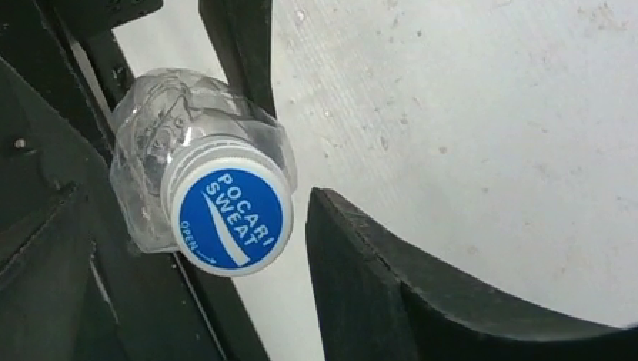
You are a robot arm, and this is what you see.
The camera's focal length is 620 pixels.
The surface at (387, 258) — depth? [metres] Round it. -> 0.10 m
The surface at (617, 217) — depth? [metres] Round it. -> 0.51 m
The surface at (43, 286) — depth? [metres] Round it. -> 0.10 m
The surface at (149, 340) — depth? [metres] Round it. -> 0.49 m
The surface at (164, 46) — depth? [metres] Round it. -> 0.50 m
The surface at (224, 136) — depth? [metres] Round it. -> 0.18 m
